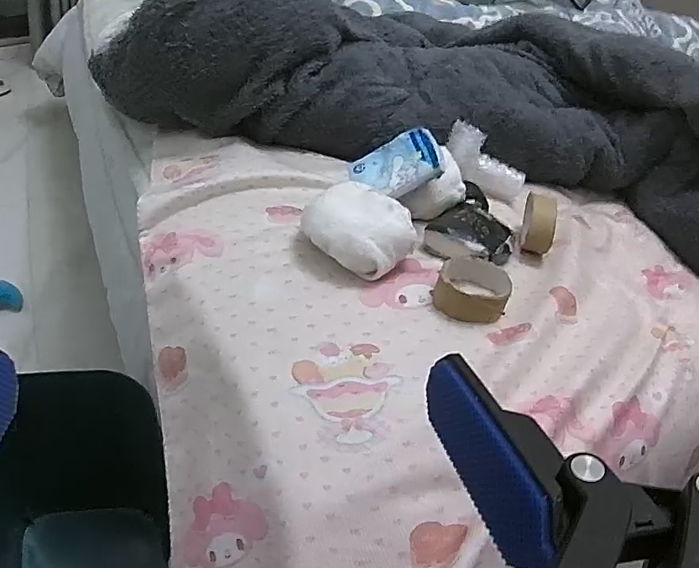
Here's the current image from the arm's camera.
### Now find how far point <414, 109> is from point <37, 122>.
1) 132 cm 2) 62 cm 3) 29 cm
1

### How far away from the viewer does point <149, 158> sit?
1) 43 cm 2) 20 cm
1

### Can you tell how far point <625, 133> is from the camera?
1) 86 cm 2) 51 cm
2

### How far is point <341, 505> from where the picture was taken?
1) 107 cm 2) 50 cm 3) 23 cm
3

